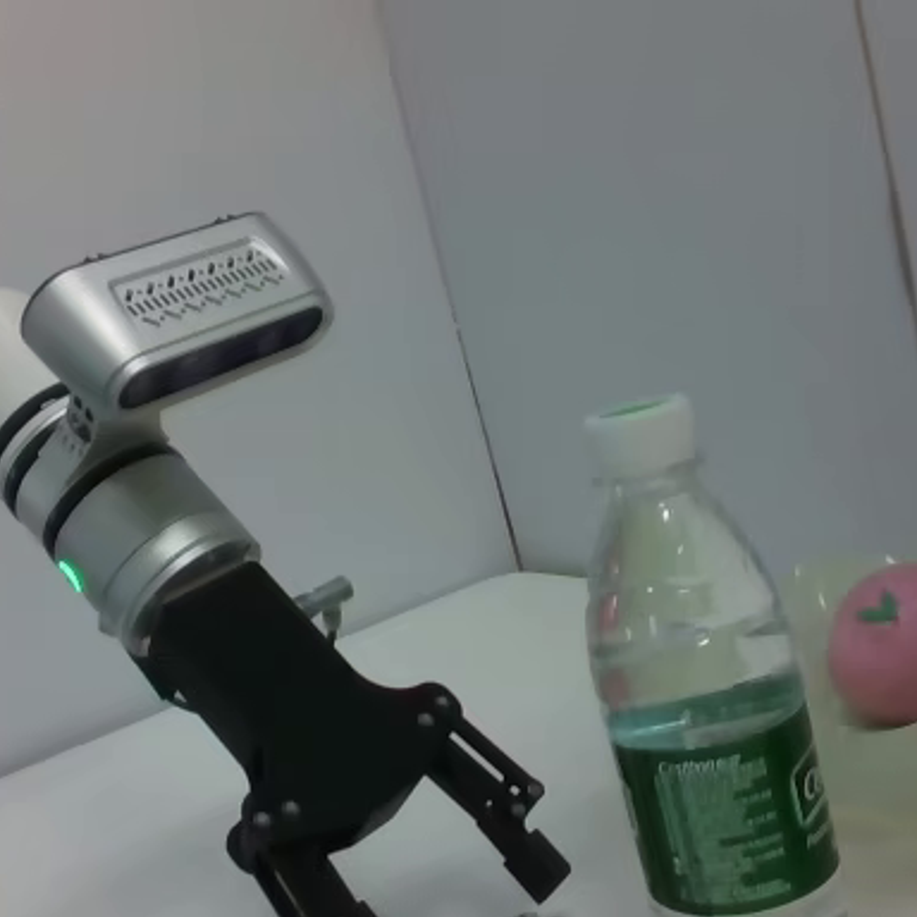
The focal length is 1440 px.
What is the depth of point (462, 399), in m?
0.992
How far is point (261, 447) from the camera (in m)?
0.932
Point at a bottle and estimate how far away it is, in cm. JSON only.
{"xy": [693, 669], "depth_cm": 40.9}
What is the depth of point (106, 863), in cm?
69.0
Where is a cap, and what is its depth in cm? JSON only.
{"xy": [641, 440], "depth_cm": 40.4}
